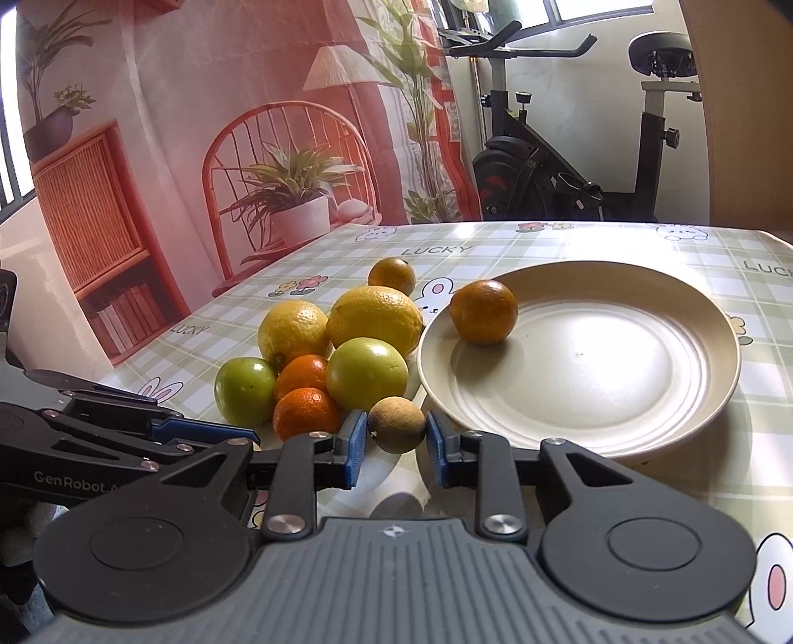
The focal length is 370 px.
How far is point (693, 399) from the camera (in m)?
0.142
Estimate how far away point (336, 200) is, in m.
0.823
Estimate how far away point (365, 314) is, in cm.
23.5
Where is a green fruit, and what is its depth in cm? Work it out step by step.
Position in the image: (367, 372)
Edges: (327, 390), (401, 355)
Size in pixels = √((401 - 327)² + (390 - 355)²) = 82 px
Physical size ≈ 4.6 cm
Depth = focal length · physical size / size in pixels = 370 · 4.6 / 82 = 20.8 cm
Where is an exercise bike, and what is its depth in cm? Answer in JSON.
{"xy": [524, 180], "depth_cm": 111.7}
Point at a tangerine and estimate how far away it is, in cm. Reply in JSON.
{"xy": [307, 410], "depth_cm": 18.9}
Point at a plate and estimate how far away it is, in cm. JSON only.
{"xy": [618, 360], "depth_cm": 19.4}
